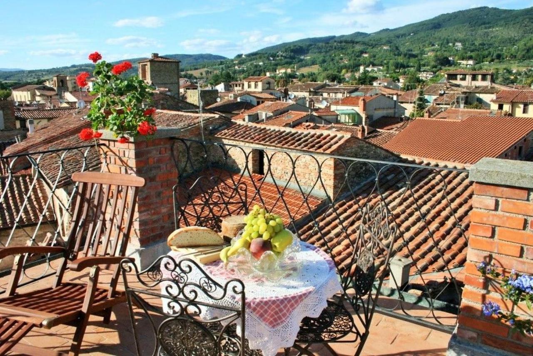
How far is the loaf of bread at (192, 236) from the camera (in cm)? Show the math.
Edges: (167, 240), (222, 237)
Actual size ≈ 32.0 cm
Size in the image = sqrt((222 - 167)^2 + (240 - 237)^2) = 55 px
Focal length ≈ 430 px
Depth = focal length * actual size / size in the image = 430 * 32.0 / 55 = 250.2 cm
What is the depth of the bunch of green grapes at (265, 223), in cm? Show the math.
Edges: (243, 228), (284, 228)
Actual size ≈ 20.7 cm
Size in the image = 284 - 243 = 41 px
Depth = focal length * actual size / size in the image = 430 * 20.7 / 41 = 217.1 cm
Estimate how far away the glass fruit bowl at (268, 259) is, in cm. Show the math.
Edges: (225, 267), (300, 248)
Actual size ≈ 39.0 cm
Size in the image = sqrt((300 - 225)^2 + (267 - 248)^2) = 77 px
Depth = focal length * actual size / size in the image = 430 * 39.0 / 77 = 217.8 cm
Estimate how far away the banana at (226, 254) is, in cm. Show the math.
Edges: (230, 246), (223, 263)
Actual size ≈ 9.4 cm
Size in the image = sqrt((230 - 223)^2 + (263 - 246)^2) = 18 px
Depth = focal length * actual size / size in the image = 430 * 9.4 / 18 = 224.6 cm
